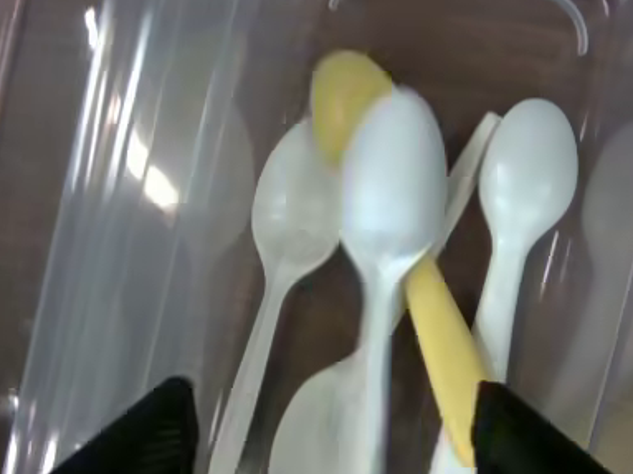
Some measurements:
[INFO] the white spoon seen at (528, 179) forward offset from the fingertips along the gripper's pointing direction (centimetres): 11
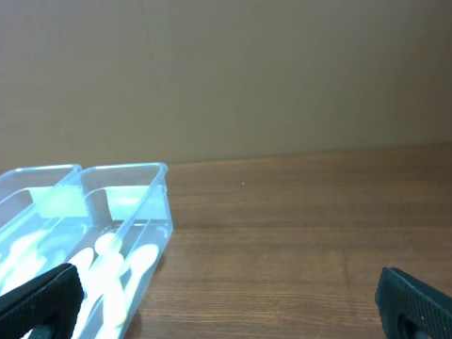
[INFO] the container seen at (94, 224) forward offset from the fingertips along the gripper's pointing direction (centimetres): 32
